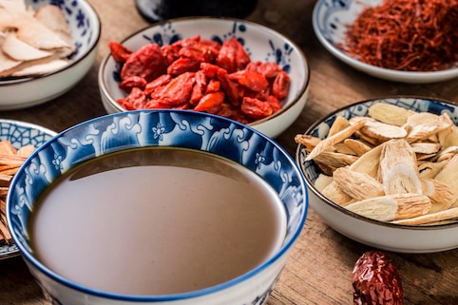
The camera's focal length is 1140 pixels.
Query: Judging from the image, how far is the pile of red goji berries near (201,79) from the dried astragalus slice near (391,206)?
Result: around 12.2 centimetres
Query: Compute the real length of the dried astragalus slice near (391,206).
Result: around 3.5 centimetres
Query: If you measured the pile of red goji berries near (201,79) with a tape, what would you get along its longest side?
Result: around 8.0 centimetres
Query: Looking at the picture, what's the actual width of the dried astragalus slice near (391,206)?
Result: around 1.0 centimetres
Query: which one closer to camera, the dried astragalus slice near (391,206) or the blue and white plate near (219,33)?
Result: the dried astragalus slice
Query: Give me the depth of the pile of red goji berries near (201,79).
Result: around 54.0 centimetres
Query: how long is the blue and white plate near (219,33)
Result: around 10.3 centimetres
